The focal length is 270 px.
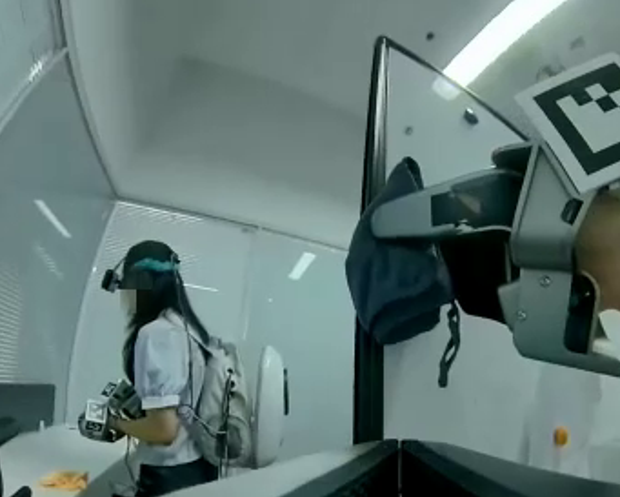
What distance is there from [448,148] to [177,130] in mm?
2613

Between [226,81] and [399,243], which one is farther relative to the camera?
[226,81]

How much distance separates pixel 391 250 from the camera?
0.610ft

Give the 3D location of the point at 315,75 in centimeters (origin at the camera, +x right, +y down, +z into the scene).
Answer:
(-2.5, -158.9, 248.3)

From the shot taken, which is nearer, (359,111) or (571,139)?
(571,139)

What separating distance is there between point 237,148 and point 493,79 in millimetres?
2281

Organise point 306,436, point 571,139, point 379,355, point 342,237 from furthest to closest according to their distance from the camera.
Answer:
point 342,237 > point 306,436 > point 379,355 > point 571,139

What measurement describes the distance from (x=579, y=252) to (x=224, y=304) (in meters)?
2.127

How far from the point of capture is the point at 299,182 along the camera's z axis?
2536 millimetres

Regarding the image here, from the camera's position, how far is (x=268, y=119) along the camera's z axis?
8.662 ft

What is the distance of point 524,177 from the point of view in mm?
118

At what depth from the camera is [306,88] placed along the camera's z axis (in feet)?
8.750

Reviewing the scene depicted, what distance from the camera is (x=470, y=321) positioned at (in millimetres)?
220

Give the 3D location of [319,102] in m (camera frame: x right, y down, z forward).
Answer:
(0.033, -1.466, 2.772)

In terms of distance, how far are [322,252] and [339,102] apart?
5.050 feet

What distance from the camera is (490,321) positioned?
0.228 meters

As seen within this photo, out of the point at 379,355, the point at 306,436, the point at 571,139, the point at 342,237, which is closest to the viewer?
the point at 571,139

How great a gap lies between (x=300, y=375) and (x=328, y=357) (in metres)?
0.262

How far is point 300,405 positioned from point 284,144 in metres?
2.218

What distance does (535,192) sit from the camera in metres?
0.104

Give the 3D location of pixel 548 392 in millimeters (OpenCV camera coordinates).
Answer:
(271, 160, 207)

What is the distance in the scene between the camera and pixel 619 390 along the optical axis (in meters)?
0.267

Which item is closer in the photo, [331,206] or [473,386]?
[473,386]
